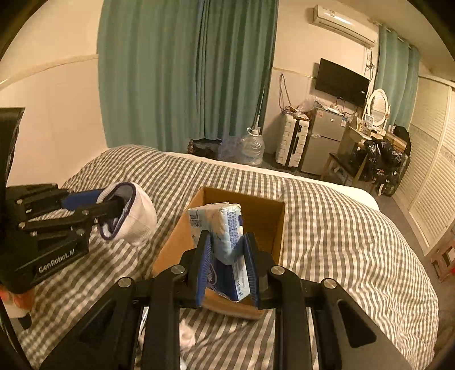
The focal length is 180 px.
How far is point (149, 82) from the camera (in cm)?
110.3
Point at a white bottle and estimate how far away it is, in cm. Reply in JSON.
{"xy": [252, 141], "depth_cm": 169.3}
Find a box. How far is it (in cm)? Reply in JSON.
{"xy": [263, 215], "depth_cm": 37.9}
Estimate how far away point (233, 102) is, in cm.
212.4
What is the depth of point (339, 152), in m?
1.767
